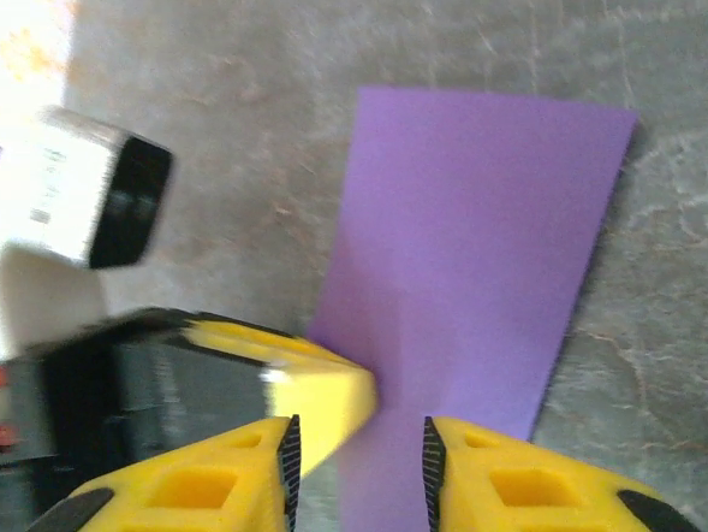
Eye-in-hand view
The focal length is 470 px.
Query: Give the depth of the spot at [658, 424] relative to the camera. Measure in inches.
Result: approx. 4in
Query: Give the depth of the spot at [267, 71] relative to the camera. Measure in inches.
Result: approx. 9in
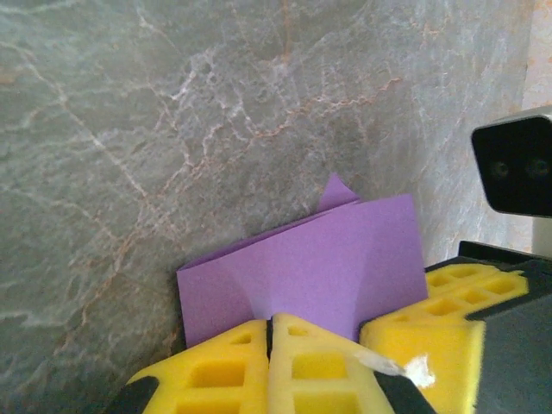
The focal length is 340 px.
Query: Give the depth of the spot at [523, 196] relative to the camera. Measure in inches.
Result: approx. 6in
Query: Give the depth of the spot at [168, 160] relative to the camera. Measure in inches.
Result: approx. 3in
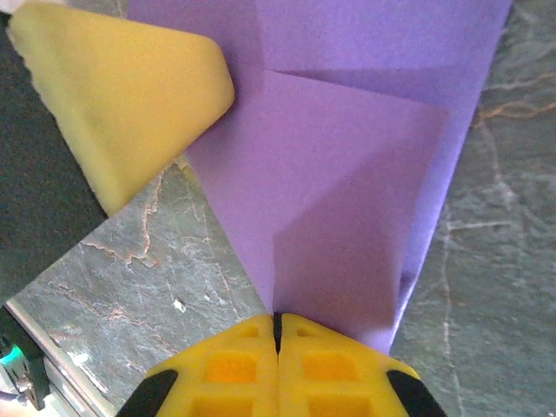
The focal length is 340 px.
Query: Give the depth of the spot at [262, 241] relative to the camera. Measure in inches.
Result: approx. 3in
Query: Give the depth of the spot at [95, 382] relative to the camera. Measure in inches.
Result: approx. 8in
